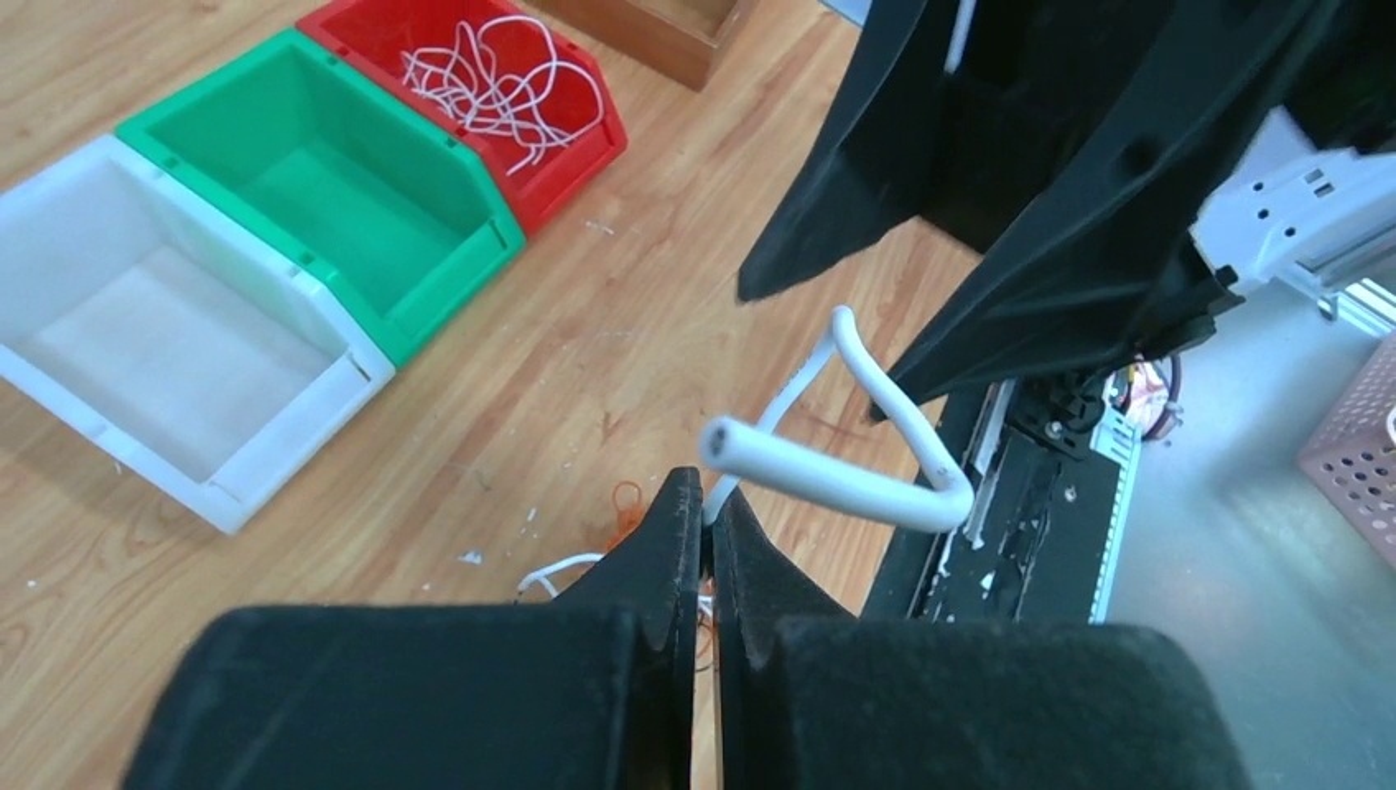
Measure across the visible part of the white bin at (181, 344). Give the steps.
True span ≈ 12.5 cm
Opposite edges: (86, 437), (238, 226)
Span in the image = √((238 - 86)² + (437 - 226)²) = 260 px
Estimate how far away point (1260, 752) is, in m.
0.497
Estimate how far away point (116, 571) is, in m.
0.360
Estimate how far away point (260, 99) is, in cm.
42.7
